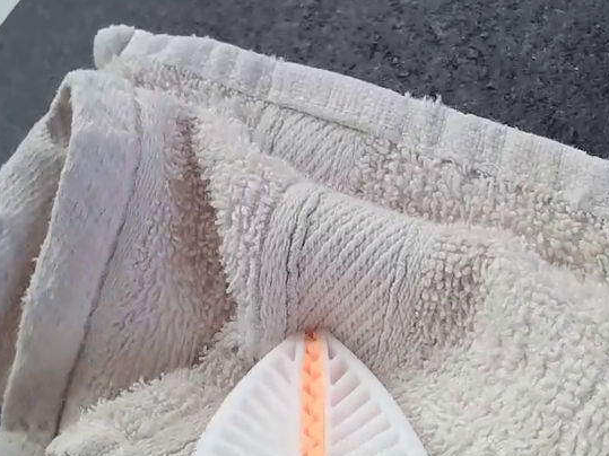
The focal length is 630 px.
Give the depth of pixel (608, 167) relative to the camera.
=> approx. 11.2 cm
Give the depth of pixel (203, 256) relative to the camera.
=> approx. 13.5 cm
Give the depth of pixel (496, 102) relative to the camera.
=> approx. 13.4 cm
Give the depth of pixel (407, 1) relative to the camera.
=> approx. 16.1 cm
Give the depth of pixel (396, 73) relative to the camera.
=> approx. 15.2 cm
